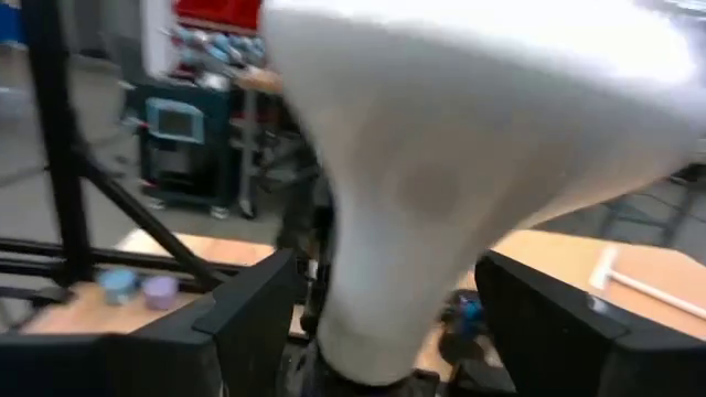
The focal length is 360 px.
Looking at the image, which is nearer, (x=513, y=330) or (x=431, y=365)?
(x=513, y=330)

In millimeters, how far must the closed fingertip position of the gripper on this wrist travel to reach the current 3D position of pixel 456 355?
528

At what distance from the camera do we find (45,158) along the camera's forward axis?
500 millimetres

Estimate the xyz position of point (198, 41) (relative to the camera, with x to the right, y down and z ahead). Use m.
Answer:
(-0.977, -0.989, 2.192)

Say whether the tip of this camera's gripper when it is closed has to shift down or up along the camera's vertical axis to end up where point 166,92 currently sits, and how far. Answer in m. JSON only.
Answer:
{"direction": "up", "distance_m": 0.675}

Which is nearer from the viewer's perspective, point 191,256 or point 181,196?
point 191,256

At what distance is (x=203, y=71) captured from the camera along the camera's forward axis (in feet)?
7.39

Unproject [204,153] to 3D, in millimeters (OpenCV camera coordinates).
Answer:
(-998, -309, 2348)

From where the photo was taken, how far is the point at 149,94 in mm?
2145

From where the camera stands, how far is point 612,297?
0.80m

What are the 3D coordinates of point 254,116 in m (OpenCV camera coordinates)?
(-0.669, -0.557, 2.350)

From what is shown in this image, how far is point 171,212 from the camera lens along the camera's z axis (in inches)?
91.13

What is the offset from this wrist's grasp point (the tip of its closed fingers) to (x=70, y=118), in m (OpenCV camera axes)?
(-0.405, -0.132, 0.377)

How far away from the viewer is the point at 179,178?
2439mm

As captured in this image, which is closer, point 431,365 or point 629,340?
point 629,340

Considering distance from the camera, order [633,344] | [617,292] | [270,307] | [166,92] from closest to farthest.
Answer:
[633,344] < [270,307] < [617,292] < [166,92]

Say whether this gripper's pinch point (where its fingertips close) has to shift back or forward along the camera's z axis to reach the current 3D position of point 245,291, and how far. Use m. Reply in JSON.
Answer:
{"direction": "back", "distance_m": 0.036}

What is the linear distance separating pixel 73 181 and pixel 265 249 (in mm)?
361

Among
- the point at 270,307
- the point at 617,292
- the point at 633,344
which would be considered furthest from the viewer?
the point at 617,292

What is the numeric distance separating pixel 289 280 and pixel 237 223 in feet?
7.71

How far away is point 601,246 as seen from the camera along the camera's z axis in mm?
1044

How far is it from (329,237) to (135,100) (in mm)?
2362

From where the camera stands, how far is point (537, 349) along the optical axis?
0.249 ft

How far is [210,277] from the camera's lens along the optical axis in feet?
1.98

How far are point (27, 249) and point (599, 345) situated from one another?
842 millimetres

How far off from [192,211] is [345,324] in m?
2.52

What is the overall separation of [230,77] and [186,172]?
0.70 metres
